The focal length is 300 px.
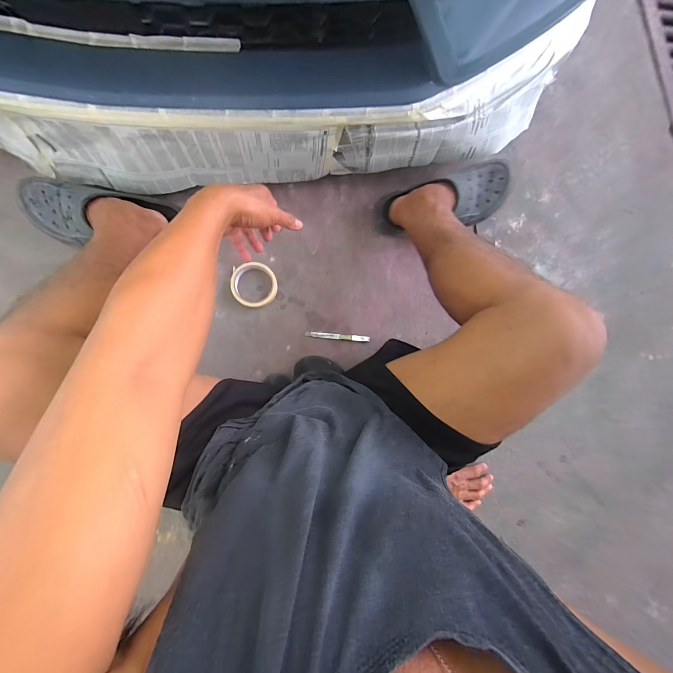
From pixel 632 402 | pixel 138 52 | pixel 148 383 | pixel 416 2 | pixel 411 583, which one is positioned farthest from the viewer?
pixel 632 402

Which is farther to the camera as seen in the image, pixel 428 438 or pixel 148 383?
pixel 428 438

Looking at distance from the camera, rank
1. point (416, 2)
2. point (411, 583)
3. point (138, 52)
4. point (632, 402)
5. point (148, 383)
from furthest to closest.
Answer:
point (632, 402) > point (138, 52) > point (416, 2) > point (148, 383) > point (411, 583)

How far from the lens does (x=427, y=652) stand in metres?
0.154

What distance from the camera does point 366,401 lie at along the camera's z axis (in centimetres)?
43.7

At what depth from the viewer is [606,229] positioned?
30.47 inches

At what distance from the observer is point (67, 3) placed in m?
0.395

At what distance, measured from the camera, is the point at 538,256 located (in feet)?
2.400

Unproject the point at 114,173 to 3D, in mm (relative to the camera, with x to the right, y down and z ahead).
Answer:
(-411, -302, 553)

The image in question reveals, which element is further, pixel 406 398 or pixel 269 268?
pixel 269 268

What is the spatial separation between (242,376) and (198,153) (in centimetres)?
41.9

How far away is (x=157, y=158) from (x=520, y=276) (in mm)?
617

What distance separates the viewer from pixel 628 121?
79.0 centimetres

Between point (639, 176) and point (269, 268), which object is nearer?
point (269, 268)

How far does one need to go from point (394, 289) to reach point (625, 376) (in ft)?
2.060

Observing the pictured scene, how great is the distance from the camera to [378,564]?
0.647ft

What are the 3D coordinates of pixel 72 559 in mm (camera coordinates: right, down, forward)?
(-124, 105, 140)

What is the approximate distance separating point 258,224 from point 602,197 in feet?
2.908

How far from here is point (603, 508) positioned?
0.712m

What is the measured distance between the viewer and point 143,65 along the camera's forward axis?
0.450 meters

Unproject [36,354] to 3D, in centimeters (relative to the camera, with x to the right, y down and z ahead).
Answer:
(-30.5, 1.9, 30.3)

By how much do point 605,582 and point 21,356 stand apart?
1.157 m

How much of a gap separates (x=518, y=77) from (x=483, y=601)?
774mm
